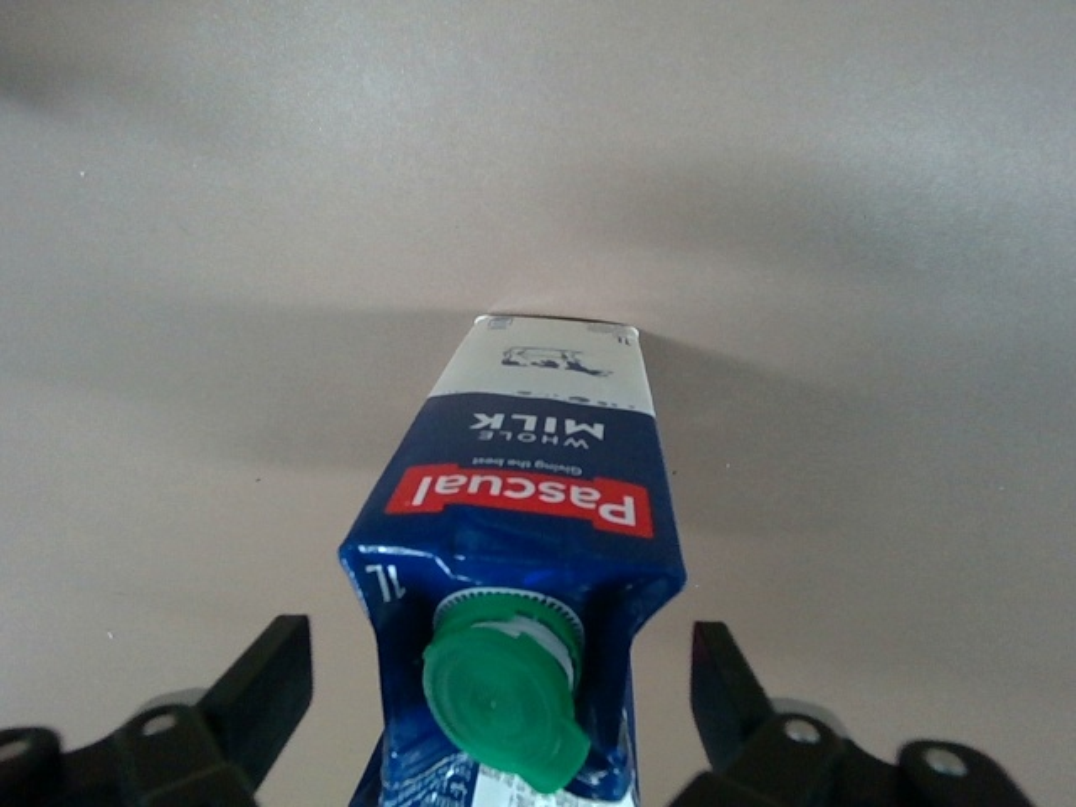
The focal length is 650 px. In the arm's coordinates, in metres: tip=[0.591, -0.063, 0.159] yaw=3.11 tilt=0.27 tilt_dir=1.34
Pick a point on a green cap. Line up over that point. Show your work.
Green cap: at (501, 656)
Going straight down, the gripper lands at: (502, 657)
Gap right in the picture ~ 0.006 m
Gap up in the picture ~ 0.035 m
Picture right, in the arm's axes = (cos(yaw), sin(yaw)) = (cos(3.11), sin(3.11)) = (-1.000, 0.032)
Picture up, in the arm's axes = (-sin(yaw), cos(yaw)) = (-0.032, -1.000)
Move = gap right * picture right + gap up * picture up = 0.006 * (-1.000, 0.032) + 0.035 * (-0.032, -1.000) = (-0.007, -0.035) m
Target = tip + move = (0.591, -0.063) + (-0.007, -0.035) = (0.584, -0.098) m
Distance to move = sqrt((-0.007)**2 + (-0.035)**2) = 0.036 m
Lined up to begin with (within 0.02 m)? 0.036 >= 0.02, so no
